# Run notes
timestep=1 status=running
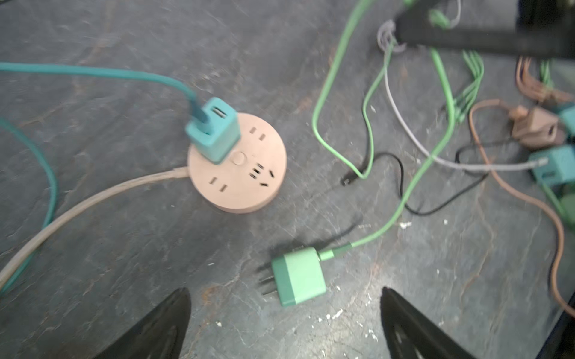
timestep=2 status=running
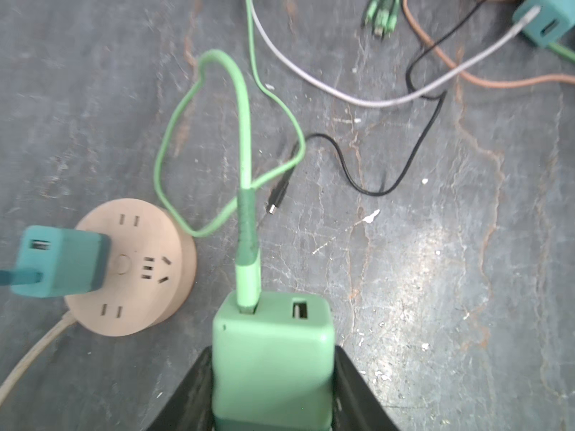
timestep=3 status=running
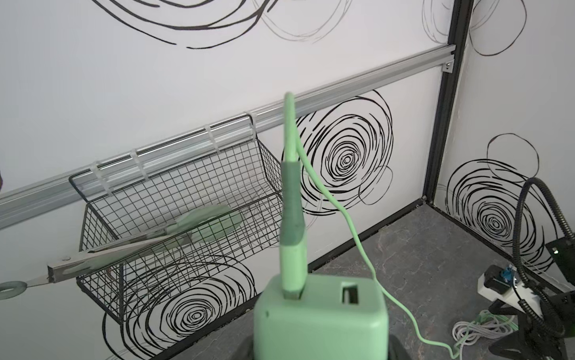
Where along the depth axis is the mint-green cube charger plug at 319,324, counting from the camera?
about 0.073 m
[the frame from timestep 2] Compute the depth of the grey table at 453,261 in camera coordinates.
about 0.207 m
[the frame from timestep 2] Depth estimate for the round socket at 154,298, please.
about 0.177 m
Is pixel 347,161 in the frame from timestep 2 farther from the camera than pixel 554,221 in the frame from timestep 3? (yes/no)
no
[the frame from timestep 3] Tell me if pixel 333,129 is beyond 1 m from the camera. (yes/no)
no
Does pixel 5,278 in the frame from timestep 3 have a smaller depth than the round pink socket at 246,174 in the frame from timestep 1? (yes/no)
no
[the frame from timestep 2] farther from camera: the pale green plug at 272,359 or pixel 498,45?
pixel 498,45
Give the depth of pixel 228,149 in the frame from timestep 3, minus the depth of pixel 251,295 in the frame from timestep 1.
0.272 m
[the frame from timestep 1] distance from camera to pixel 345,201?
about 0.241 m
